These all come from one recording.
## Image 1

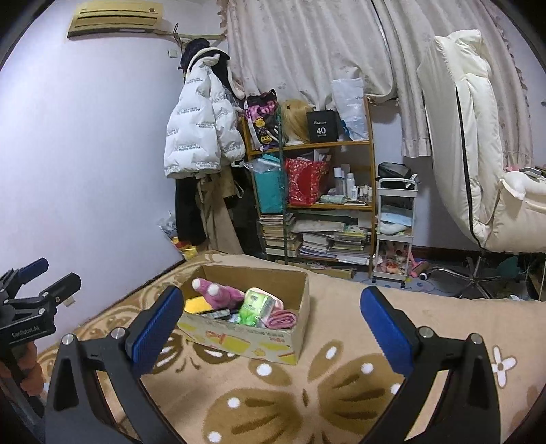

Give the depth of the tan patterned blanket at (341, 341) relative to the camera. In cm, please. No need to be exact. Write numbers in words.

thirty-four centimetres

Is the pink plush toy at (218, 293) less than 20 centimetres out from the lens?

no

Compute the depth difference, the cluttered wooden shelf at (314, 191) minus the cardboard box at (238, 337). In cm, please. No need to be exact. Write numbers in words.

seventy-nine centimetres

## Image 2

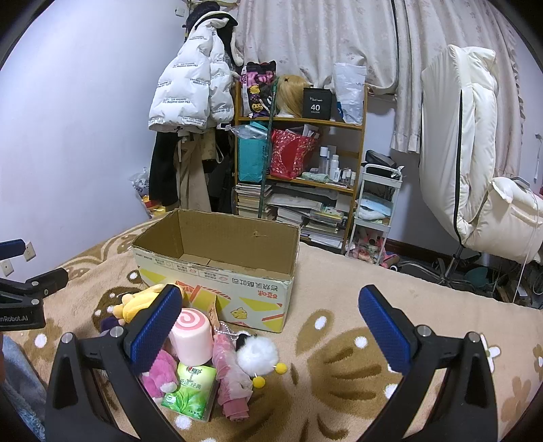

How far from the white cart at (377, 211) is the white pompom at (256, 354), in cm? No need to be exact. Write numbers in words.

ninety-three centimetres

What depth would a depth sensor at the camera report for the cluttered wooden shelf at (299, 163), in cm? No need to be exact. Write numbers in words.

one hundred six centimetres

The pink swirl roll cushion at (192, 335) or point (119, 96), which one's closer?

the pink swirl roll cushion at (192, 335)

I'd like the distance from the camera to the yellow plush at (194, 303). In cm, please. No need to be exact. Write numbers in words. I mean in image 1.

thirty-seven centimetres

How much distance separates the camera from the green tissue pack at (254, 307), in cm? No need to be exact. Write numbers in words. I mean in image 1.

thirty-four centimetres

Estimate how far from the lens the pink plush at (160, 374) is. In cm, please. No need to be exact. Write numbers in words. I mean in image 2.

seventeen centimetres

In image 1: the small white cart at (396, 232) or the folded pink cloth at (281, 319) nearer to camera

the folded pink cloth

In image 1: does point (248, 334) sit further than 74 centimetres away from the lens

no

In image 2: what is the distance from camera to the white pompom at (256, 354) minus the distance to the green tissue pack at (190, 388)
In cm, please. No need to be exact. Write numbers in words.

five centimetres

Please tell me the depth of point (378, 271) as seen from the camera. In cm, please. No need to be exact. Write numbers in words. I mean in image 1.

one hundred four centimetres

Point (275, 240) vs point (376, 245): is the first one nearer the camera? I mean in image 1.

no

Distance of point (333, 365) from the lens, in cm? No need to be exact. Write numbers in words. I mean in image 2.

twenty-four centimetres

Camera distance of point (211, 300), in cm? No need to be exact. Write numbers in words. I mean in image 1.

thirty-five centimetres

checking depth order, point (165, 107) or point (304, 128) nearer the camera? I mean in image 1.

point (304, 128)

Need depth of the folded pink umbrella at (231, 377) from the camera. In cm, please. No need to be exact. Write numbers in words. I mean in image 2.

nineteen centimetres

